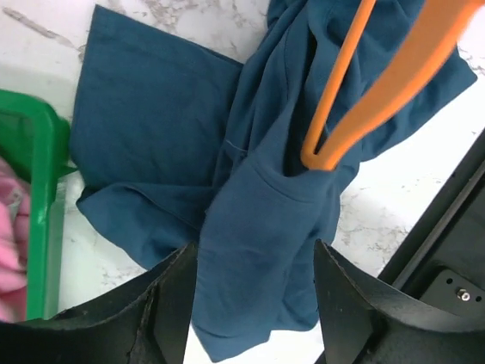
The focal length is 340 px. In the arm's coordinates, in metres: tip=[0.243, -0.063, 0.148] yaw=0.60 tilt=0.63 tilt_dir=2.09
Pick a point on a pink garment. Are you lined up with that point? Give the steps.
Pink garment: at (4, 198)
Spot straight below the gripper: (251, 228)
Gap right in the image ≈ -0.170 m
Gap up in the image ≈ 0.005 m
Image right, in the arm's axes = (cos(yaw), sin(yaw)) = (cos(0.60), sin(0.60)) = (0.825, 0.565)
Image up, in the arm's axes = (-sin(yaw), cos(yaw)) = (-0.565, 0.825)
Move = gap right · image right + gap up · image up = -0.170 · (0.825, 0.565) + 0.005 · (-0.565, 0.825) = (-0.143, -0.092) m
New position = tip + move = (0.243, -0.063) + (-0.143, -0.092) = (0.100, -0.155) m
Distance to move = √((-0.143)² + (-0.092)²) = 0.170 m
Lined up (within 0.02 m)? 0.170 ≥ 0.02, so no
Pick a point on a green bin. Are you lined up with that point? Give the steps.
Green bin: at (21, 128)
Spot straight below the gripper: (251, 228)
Gap right in the image ≈ -0.169 m
Gap up in the image ≈ 0.051 m
Image right, in the arm's axes = (cos(yaw), sin(yaw)) = (cos(0.60), sin(0.60)) = (0.825, 0.565)
Image up, in the arm's axes = (-sin(yaw), cos(yaw)) = (-0.565, 0.825)
Move = gap right · image right + gap up · image up = -0.169 · (0.825, 0.565) + 0.051 · (-0.565, 0.825) = (-0.168, -0.053) m
New position = tip + move = (0.243, -0.063) + (-0.168, -0.053) = (0.075, -0.116) m
Distance to move = √((-0.168)² + (-0.053)²) = 0.176 m
Lined up (within 0.02 m)? 0.176 ≥ 0.02, so no
